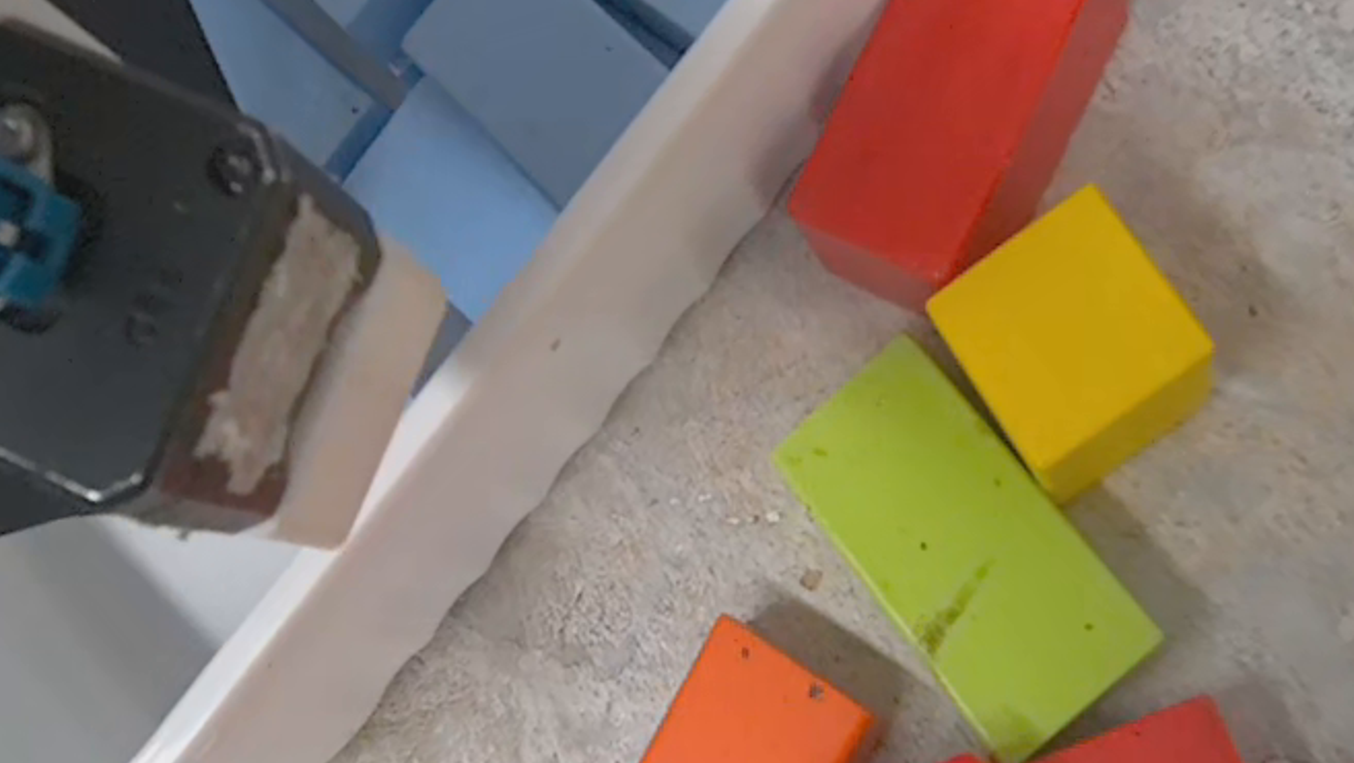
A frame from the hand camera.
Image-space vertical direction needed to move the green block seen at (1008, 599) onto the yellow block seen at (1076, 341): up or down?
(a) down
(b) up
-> (b)
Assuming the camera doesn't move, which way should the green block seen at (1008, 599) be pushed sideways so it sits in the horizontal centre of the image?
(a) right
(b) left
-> (b)
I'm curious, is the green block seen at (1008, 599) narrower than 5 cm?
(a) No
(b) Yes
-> (b)
